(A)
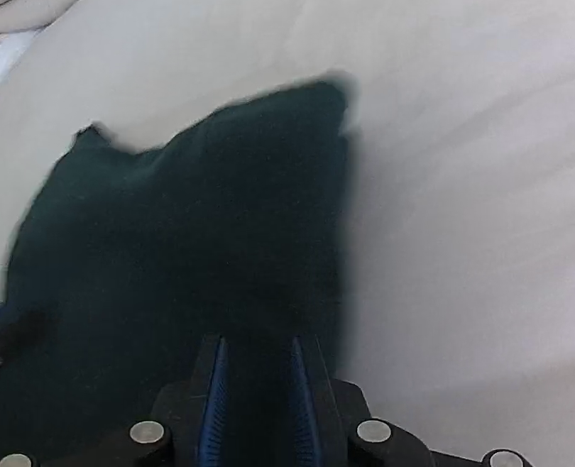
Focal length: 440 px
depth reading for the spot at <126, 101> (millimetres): 381
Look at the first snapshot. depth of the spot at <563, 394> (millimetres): 105
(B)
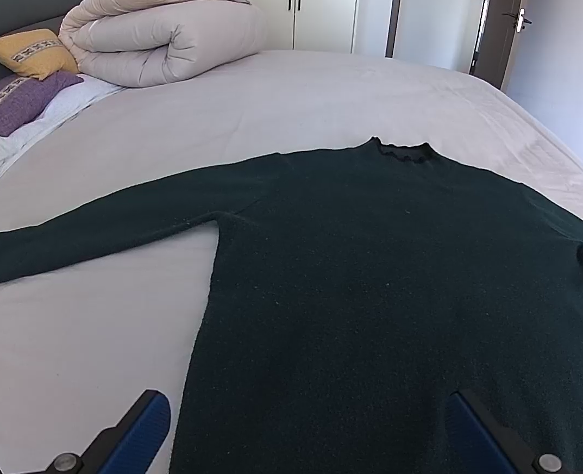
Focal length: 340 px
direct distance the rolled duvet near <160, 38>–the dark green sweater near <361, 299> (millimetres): 1033
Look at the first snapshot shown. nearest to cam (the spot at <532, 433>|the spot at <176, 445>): spot at <176, 445>
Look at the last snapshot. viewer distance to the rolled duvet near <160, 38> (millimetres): 868
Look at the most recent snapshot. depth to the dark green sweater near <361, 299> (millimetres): 270
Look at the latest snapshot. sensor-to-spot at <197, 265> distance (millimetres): 337
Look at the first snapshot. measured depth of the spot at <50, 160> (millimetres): 415
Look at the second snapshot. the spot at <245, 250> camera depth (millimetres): 316
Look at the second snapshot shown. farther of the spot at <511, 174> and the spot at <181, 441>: spot at <511, 174>
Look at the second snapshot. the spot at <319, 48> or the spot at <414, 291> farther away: spot at <319, 48>
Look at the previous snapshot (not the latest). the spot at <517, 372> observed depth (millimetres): 117
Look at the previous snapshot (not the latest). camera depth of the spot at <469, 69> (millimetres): 190
